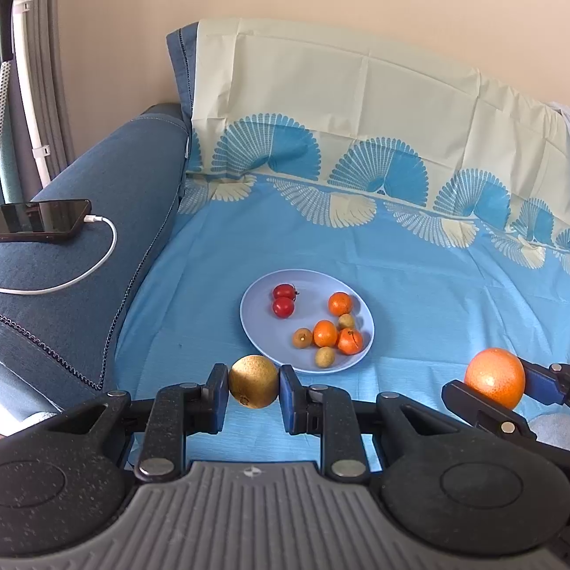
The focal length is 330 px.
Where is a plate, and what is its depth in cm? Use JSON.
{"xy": [269, 333], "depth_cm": 45.7}
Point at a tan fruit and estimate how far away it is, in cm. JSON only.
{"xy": [253, 380], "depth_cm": 12.9}
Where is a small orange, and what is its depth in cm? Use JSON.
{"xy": [494, 372], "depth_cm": 12.7}
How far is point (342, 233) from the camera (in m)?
0.654
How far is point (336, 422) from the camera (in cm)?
8.0
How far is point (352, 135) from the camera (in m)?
0.685
